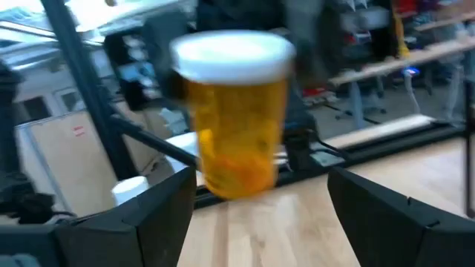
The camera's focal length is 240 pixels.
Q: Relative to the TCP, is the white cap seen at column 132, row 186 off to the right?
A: no
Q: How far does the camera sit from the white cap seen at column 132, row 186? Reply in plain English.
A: It's 36.7 cm away.
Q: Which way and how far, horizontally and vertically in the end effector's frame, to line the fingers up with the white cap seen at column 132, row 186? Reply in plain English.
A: Move the gripper 17.4 cm left and 14.8 cm down.
